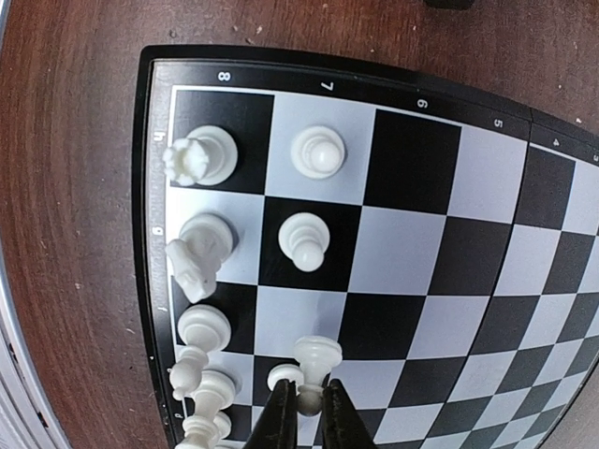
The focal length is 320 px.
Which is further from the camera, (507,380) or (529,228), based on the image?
(507,380)

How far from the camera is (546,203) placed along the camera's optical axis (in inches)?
4.13

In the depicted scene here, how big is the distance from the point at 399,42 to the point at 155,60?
0.085 m

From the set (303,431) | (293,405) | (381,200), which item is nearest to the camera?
(293,405)

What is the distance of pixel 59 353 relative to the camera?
0.134 m

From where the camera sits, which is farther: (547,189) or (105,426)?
(105,426)

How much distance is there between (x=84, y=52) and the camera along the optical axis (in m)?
0.094

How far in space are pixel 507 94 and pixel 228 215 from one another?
0.122 metres

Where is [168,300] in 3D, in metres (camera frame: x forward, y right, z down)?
(0.108, -0.050, 0.029)

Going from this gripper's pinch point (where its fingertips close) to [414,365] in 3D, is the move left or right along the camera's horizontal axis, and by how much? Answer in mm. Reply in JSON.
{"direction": "right", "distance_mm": 46}

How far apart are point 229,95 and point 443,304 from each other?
0.107m

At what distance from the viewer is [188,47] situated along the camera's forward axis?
0.084 m

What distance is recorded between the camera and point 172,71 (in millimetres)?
86

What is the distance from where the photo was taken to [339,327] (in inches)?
4.48

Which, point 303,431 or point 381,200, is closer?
point 381,200

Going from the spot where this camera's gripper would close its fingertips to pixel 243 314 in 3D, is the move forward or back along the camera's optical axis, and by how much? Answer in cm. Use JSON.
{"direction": "forward", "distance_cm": 1.8}

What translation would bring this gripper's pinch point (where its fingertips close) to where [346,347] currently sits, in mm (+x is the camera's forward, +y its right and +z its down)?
(25, 15, -6)

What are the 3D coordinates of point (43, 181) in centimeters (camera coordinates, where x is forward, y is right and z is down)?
(10.8, -11.6, -1.8)

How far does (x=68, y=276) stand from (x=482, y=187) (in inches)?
7.13

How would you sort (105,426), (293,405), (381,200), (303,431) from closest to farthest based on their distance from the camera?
1. (293,405)
2. (381,200)
3. (303,431)
4. (105,426)

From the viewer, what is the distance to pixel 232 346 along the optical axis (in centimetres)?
11.4

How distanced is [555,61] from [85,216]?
0.223 meters

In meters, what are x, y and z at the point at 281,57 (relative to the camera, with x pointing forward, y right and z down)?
(0.088, -0.007, -0.050)

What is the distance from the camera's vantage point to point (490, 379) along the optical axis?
0.427 ft

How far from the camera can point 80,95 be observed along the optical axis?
0.326ft

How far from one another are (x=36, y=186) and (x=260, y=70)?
0.375ft

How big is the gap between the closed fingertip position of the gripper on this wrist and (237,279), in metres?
0.045
